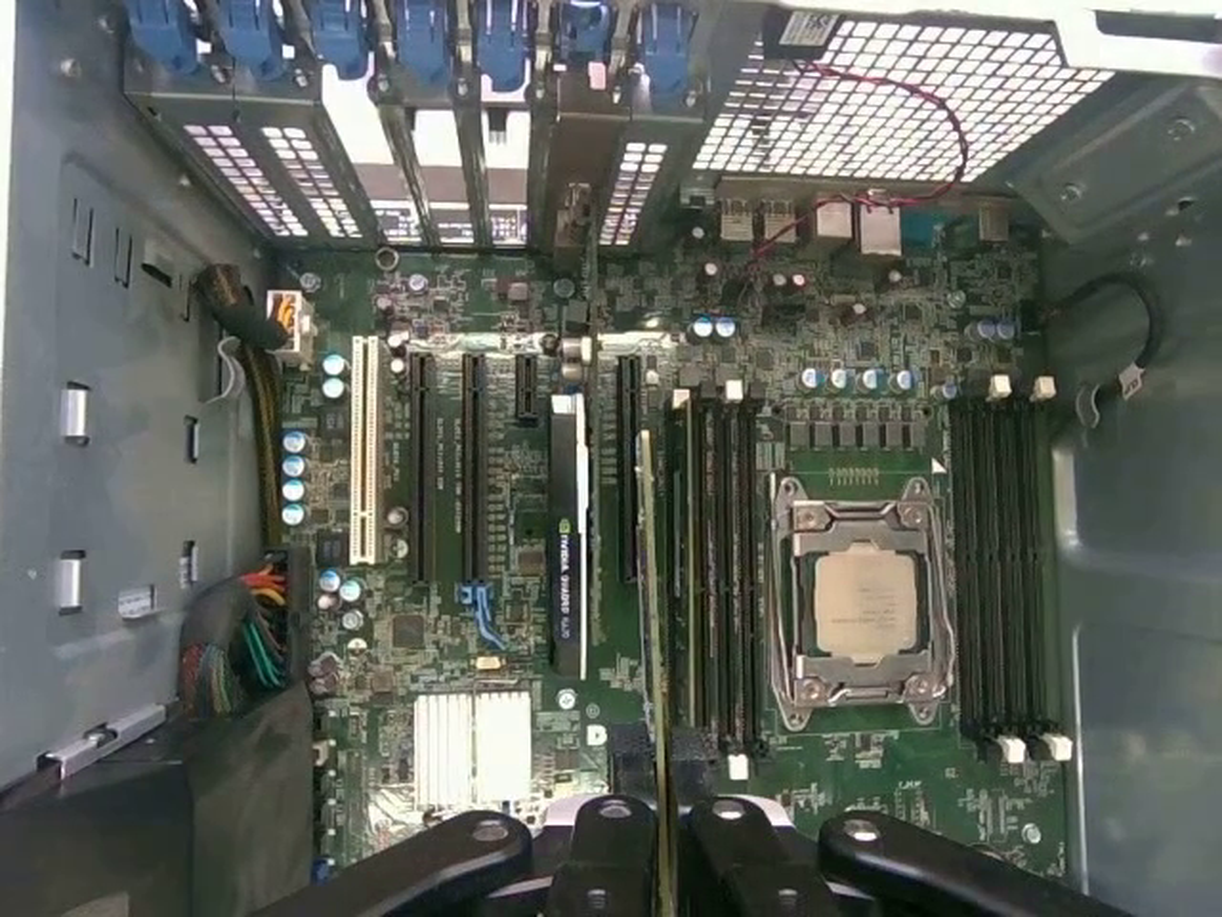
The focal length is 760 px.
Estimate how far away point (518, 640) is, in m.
0.296
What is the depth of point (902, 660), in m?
0.307
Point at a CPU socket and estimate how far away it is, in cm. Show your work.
Location: (860, 616)
Edge pixels: (855, 503), (864, 704)
Apparent span = √((864 − 855)² + (704 − 503)²) = 201 px
Physical span ≈ 8.1 cm
Distance from the camera = focal length × physical span / apparent span = 760 × 8.1 / 201 = 30.6 cm
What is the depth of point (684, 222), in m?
0.307
